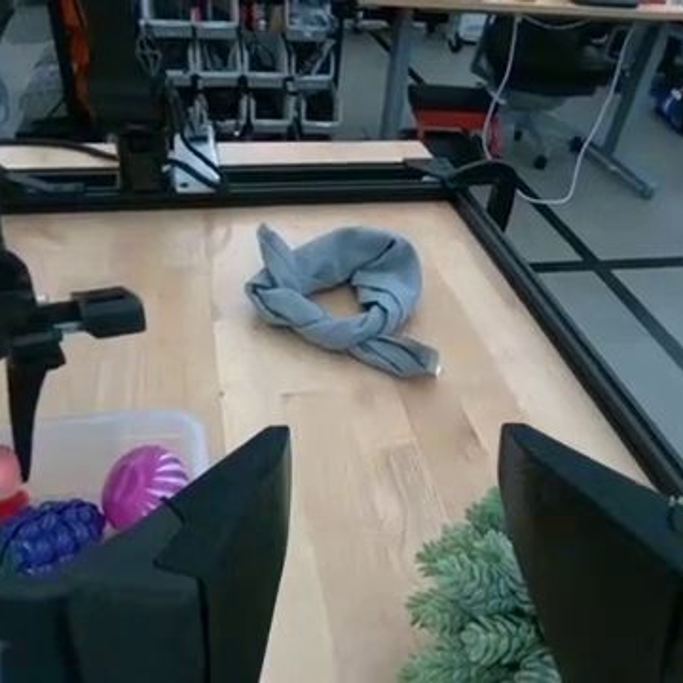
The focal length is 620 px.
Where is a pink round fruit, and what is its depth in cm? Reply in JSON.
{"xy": [148, 477], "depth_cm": 35.6}
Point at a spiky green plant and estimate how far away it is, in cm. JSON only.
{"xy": [473, 609], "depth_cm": 24.4}
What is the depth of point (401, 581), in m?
0.370
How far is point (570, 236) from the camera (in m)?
2.507
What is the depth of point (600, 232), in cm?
254.2
